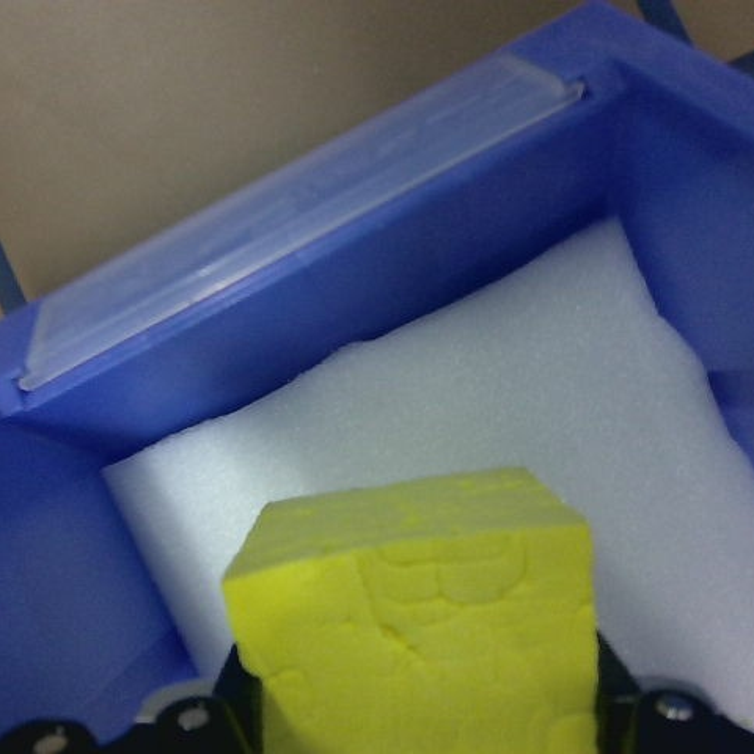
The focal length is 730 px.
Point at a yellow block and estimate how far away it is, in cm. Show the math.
Position in the image: (420, 611)
Edges: (226, 611), (594, 611)
Size in pixels = 594 − 226 = 368 px
Real size ≈ 6.3 cm
Depth = focal length × real size ÷ size in pixels = 730 × 6.3 ÷ 368 = 12.5 cm
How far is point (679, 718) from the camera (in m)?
0.11
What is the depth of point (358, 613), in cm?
12.6
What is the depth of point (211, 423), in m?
0.24
